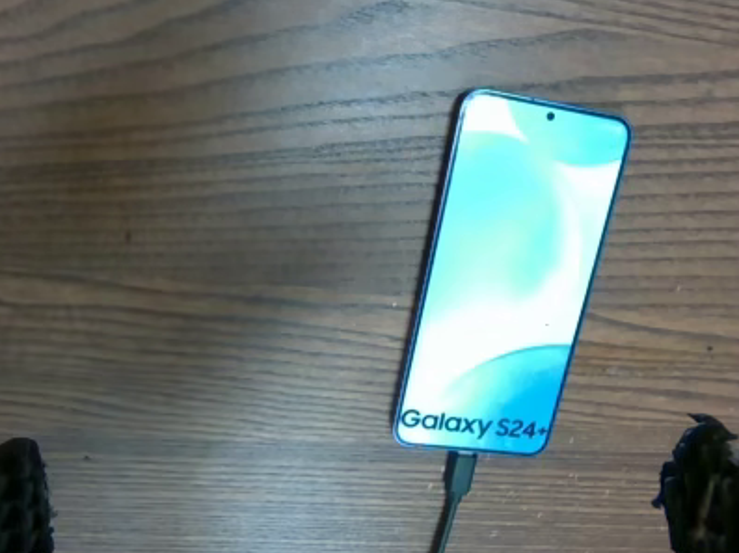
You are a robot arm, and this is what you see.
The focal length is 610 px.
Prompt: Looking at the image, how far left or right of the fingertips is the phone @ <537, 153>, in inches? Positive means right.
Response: 3

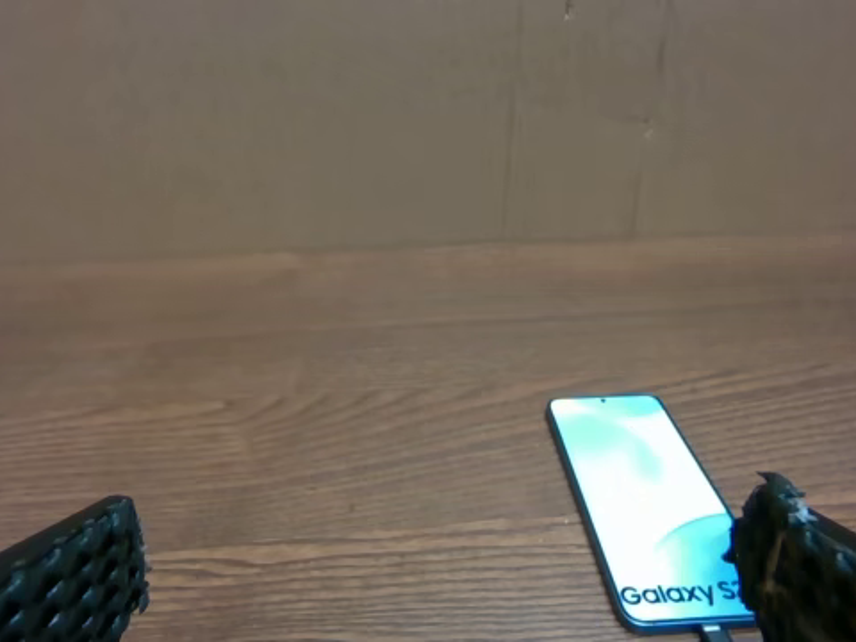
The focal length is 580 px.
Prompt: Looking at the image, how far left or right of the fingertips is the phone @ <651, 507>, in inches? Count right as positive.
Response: 5

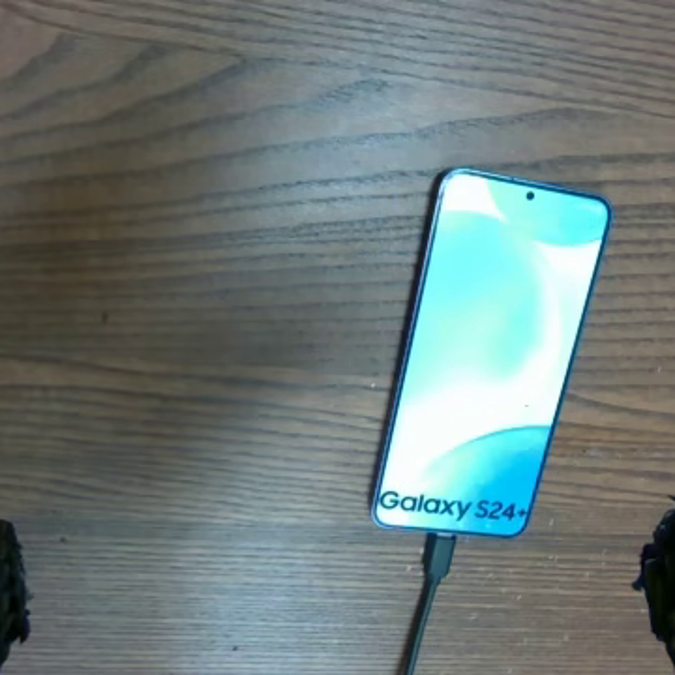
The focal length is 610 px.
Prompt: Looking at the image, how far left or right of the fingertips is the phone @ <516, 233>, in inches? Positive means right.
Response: 3

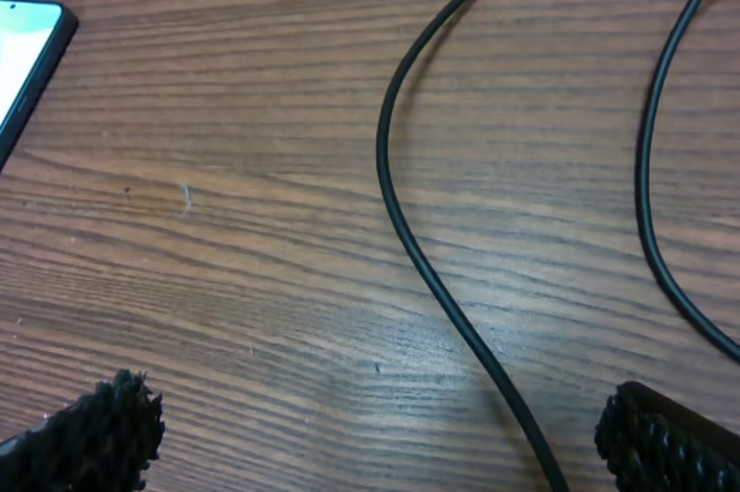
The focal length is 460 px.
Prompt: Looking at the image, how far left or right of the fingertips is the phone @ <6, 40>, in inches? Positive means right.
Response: -8

